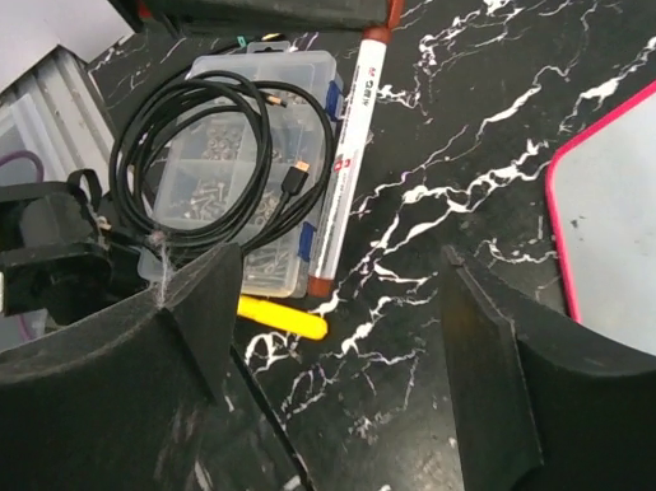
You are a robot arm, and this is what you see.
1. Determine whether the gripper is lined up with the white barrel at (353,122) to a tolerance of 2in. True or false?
true
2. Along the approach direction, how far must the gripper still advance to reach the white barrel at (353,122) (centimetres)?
7.1cm.
